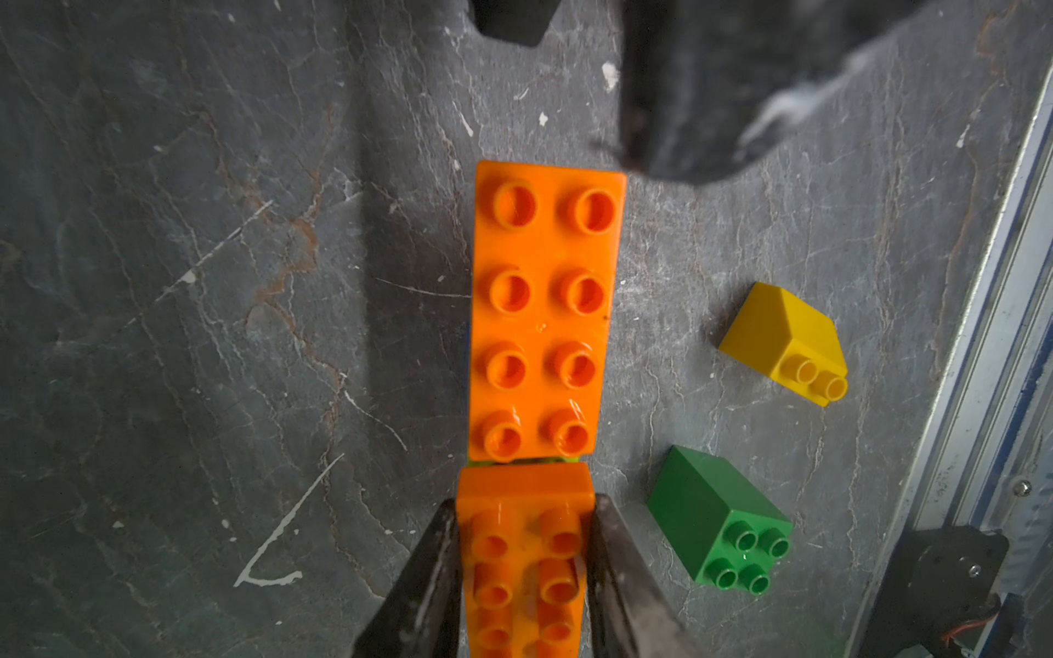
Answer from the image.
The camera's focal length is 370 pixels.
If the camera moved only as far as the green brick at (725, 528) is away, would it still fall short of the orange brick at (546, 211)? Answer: no
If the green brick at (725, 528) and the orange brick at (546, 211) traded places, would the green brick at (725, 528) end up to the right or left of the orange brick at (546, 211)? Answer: left
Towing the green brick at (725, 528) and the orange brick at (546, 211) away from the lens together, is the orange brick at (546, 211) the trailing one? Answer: yes
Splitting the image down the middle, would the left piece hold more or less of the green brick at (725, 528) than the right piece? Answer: less
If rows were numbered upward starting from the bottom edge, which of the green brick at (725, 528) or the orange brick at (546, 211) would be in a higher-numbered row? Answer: the orange brick
